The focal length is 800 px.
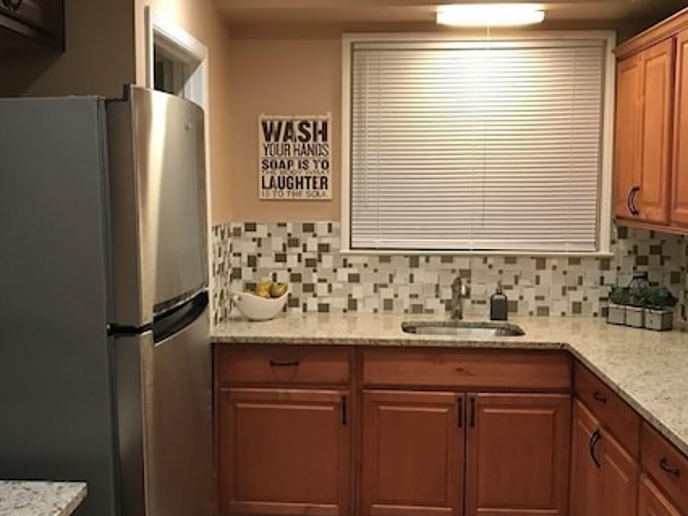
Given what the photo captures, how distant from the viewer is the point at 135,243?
1.77m

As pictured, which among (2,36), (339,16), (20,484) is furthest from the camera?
(339,16)

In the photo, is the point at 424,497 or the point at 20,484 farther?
the point at 424,497

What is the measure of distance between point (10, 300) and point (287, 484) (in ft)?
6.58

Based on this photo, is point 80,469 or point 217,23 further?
point 217,23

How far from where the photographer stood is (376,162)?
400cm

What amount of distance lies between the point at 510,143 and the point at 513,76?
1.04 feet

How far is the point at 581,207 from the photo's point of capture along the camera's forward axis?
3.97 meters

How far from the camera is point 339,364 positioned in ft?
11.3

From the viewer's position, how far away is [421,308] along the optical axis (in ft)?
13.2

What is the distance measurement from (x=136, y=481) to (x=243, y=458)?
1.70 metres

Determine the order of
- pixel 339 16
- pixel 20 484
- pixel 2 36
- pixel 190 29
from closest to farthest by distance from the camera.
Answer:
pixel 20 484, pixel 2 36, pixel 190 29, pixel 339 16

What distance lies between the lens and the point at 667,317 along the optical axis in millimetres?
3560

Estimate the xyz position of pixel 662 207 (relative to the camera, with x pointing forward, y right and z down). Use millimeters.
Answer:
(3230, 1266, -199)

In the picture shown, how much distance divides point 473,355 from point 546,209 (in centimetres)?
99

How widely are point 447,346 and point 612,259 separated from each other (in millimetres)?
1115

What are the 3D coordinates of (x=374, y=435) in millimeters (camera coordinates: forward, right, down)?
(3452, 131, 767)

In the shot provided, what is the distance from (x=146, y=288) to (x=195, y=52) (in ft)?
5.55

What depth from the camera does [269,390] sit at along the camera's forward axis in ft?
11.3

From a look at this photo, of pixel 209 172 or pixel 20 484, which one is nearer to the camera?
pixel 20 484

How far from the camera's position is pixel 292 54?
13.0ft

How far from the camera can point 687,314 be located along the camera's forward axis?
378 cm

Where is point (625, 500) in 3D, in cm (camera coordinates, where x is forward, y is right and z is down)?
(261, 91, 78)
